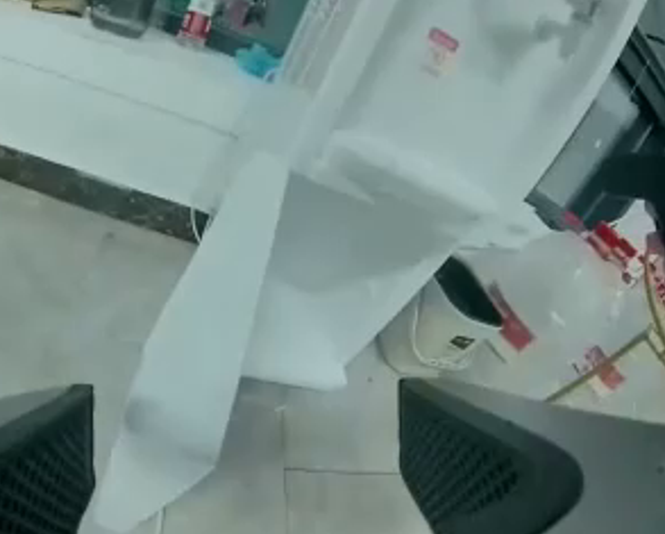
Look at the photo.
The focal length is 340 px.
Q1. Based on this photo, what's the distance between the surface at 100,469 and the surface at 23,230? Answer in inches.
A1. 19.1 in

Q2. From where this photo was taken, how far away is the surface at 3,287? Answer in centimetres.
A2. 41.5 cm

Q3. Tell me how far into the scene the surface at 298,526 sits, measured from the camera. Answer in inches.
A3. 18.3 in

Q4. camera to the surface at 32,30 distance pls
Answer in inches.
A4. 14.7 in

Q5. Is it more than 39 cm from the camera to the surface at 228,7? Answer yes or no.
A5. yes

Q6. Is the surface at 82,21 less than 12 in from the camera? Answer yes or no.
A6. no

